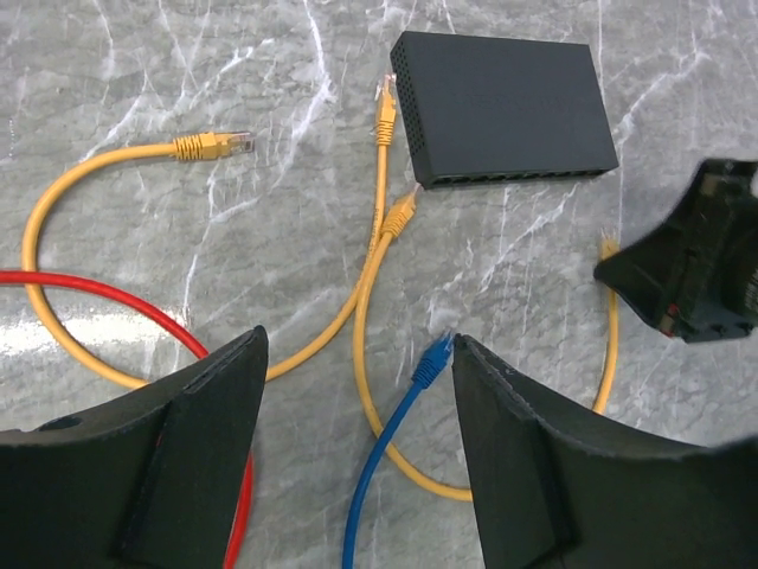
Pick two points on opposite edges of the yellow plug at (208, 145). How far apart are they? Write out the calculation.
Actual size ≈ 4.2 cm
Endpoints: (176, 147), (252, 144)
Apparent size = √((252 − 176)² + (147 − 144)²) = 76 px
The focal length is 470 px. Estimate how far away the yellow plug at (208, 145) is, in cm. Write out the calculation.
Depth = focal length × actual size / apparent size = 470 × 4.2 / 76 = 26.0 cm
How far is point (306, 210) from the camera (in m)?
0.281
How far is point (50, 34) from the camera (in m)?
0.248
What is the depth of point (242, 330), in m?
0.256
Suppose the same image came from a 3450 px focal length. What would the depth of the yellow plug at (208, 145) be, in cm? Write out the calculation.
Depth = focal length × actual size / apparent size = 3450 × 4.2 / 76 = 190.7 cm
